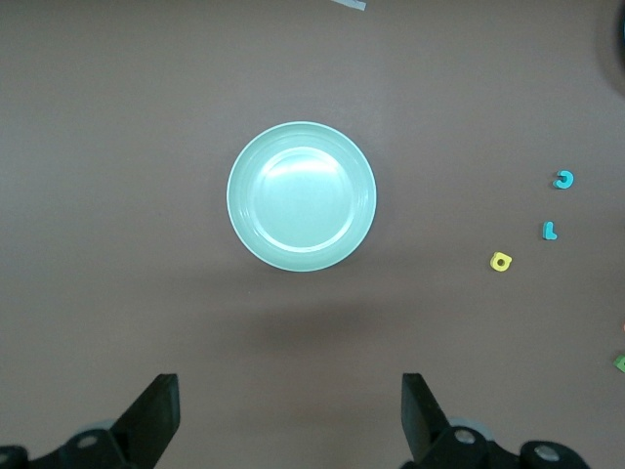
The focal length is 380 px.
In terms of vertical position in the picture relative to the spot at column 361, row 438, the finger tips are further up.
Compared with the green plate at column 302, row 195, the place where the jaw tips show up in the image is lower.
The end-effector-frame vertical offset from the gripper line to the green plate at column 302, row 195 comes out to 89 mm up.
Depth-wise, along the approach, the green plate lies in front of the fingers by 365 mm.
